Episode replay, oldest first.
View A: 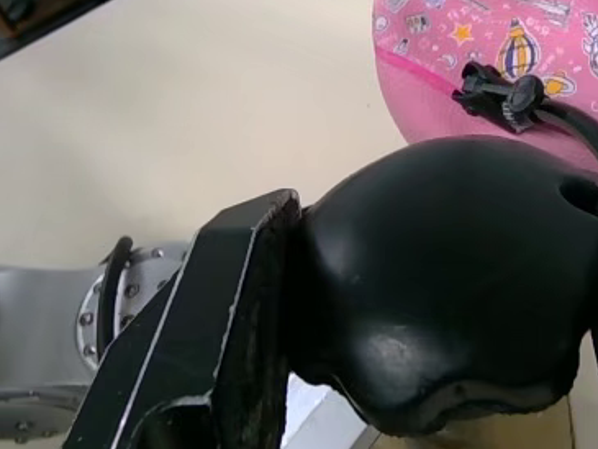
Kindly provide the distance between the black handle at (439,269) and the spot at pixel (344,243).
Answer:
The distance is about 1.3 cm.
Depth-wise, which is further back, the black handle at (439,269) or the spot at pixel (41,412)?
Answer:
That would be the spot at pixel (41,412).
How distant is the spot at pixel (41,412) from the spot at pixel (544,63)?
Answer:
About 23.2 cm, straight-line.
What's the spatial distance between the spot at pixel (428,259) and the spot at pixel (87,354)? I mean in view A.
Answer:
About 20.2 cm, straight-line.
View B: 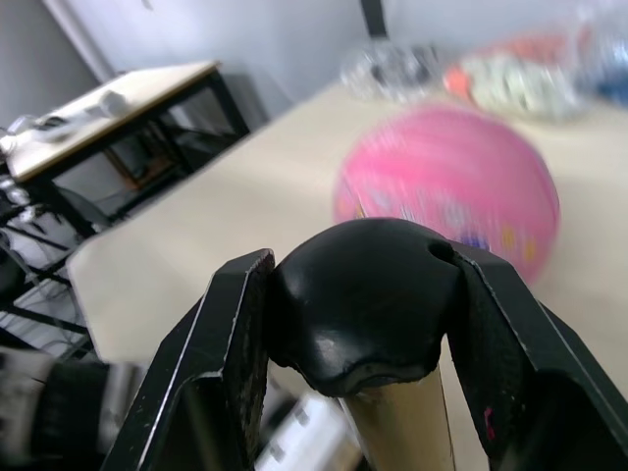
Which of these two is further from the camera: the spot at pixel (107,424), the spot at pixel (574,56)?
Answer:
The spot at pixel (574,56) lies farther out.
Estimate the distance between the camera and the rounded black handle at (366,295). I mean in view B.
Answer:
About 7.3 cm from the camera.
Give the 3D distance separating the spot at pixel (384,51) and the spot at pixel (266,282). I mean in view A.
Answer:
Roughly 23.3 cm in a straight line.
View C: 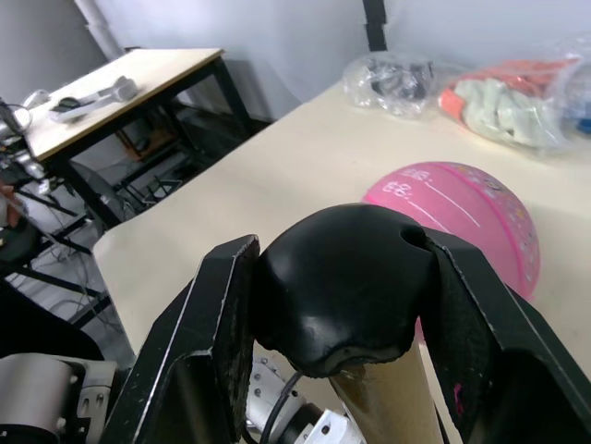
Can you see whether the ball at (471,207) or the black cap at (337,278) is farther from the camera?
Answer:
My answer is the ball.
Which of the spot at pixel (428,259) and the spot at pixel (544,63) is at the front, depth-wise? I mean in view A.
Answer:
The nearer one is the spot at pixel (428,259).
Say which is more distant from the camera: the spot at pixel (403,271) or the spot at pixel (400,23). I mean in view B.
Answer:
I think the spot at pixel (400,23).
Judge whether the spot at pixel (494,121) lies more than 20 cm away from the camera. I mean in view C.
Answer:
yes
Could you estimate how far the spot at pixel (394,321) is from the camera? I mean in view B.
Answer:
The camera is 7.0 cm from the spot at pixel (394,321).
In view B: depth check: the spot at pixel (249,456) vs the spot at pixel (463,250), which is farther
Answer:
Farther: the spot at pixel (463,250)
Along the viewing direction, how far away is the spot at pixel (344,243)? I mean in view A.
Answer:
It's roughly 8.0 cm from the lens.
